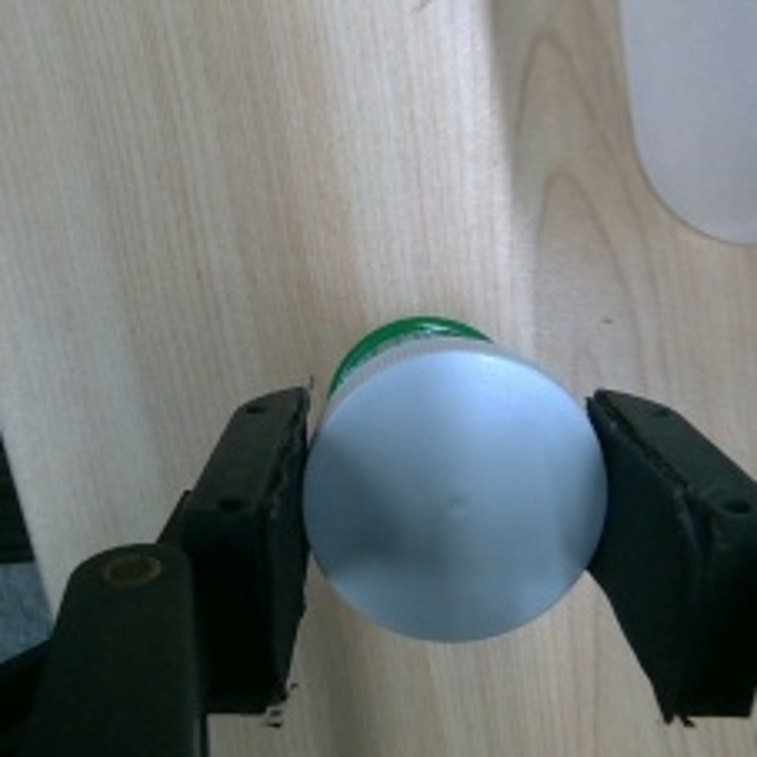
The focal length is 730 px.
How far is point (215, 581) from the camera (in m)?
0.07
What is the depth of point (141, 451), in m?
0.17
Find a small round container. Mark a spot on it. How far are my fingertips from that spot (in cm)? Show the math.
Where the fingertips would meet: pixel (443, 442), depth ≈ 11.2 cm
Small round container: pixel (451, 478), depth ≈ 8.9 cm
Ahead = object depth - fingertip depth = 8.9 - 11.2 = -2.3 cm
Right of the fingertips ≈ -0.1 cm
Down from the fingertips ≈ 0.3 cm
Total distance = sqrt(ahead^2 + right^2 + down^2) = sqrt((-2.3)^2 + (-0.1)^2 + 0.3^2) = 2.3 cm
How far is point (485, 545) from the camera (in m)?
0.09
